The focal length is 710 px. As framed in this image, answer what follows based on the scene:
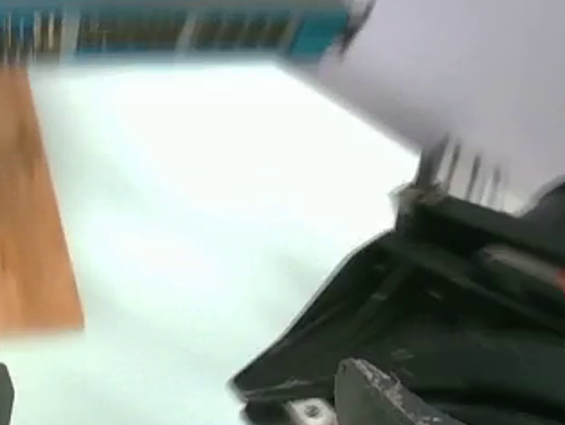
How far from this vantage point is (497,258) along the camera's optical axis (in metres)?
0.230

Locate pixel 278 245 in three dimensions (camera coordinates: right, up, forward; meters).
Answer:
(-0.006, -0.035, 0.729)

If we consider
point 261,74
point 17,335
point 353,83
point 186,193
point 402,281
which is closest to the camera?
point 402,281

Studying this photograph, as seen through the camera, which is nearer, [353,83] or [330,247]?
[330,247]

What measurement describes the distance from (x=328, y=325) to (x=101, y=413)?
0.350 metres

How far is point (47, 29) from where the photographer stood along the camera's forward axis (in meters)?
0.343

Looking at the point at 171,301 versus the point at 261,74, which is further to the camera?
the point at 261,74

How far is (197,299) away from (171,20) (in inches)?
12.76

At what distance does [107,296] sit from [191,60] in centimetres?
27.4

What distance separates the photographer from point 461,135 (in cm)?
93.5

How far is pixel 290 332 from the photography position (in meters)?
0.262

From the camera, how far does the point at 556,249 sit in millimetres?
224

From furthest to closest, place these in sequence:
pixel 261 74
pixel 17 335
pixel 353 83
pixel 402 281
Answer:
1. pixel 353 83
2. pixel 261 74
3. pixel 17 335
4. pixel 402 281

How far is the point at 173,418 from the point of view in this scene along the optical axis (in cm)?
56.9

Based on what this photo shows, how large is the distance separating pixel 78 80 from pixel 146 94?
7.5cm

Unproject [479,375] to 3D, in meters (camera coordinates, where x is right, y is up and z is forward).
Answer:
(0.064, -0.054, 0.238)

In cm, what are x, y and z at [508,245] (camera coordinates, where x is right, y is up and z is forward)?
(7.1, -1.1, 23.7)

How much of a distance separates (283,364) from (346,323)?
0.027m

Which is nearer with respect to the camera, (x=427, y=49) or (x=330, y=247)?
(x=330, y=247)

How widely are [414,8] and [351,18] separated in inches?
17.45

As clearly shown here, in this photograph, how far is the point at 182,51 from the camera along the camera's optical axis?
40.0 centimetres

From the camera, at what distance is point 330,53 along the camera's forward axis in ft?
1.490

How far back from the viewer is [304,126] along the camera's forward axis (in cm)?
85.2
